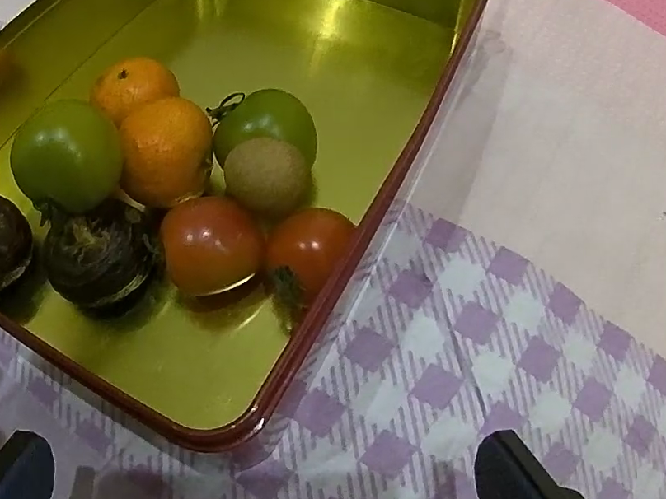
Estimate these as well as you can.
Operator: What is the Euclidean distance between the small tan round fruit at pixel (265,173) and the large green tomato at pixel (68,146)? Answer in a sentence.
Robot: The small tan round fruit at pixel (265,173) and the large green tomato at pixel (68,146) sit about 5.8 cm from each other.
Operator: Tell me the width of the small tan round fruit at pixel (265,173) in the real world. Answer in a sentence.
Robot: The estimated width of the small tan round fruit at pixel (265,173) is 2.6 cm.
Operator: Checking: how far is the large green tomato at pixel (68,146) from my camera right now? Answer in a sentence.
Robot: The large green tomato at pixel (68,146) is at a depth of 13.4 cm.
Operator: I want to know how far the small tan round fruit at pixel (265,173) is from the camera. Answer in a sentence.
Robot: The scene depth at the small tan round fruit at pixel (265,173) is 14.6 cm.
